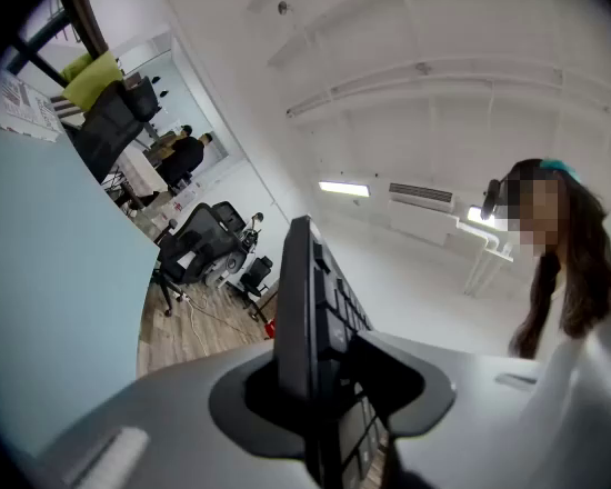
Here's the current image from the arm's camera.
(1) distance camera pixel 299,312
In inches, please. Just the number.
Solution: 3.1
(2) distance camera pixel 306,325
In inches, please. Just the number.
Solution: 2.9
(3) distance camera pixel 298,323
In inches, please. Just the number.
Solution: 3.0
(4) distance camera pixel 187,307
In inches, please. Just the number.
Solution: 72.5
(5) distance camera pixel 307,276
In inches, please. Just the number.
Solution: 3.6
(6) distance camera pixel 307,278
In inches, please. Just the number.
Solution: 3.6
